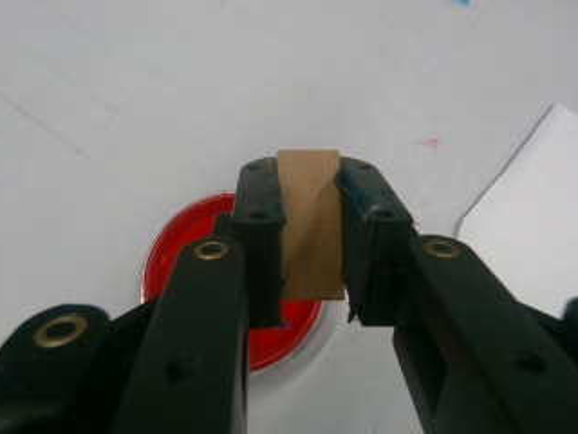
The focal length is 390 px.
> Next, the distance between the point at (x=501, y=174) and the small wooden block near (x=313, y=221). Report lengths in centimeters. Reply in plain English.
distance from the point at (x=501, y=174) to the small wooden block near (x=313, y=221) is roughly 13 centimeters
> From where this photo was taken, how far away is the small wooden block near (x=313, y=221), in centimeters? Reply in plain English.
The depth of the small wooden block near (x=313, y=221) is 10 centimeters.
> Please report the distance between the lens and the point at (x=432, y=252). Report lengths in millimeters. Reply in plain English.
The point at (x=432, y=252) has a depth from the camera of 77 millimeters.
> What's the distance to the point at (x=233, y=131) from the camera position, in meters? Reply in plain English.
The point at (x=233, y=131) appears at a camera distance of 0.20 meters.
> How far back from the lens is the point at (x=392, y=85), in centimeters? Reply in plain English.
The camera is separated from the point at (x=392, y=85) by 21 centimeters.
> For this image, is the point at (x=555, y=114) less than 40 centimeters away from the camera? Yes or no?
yes
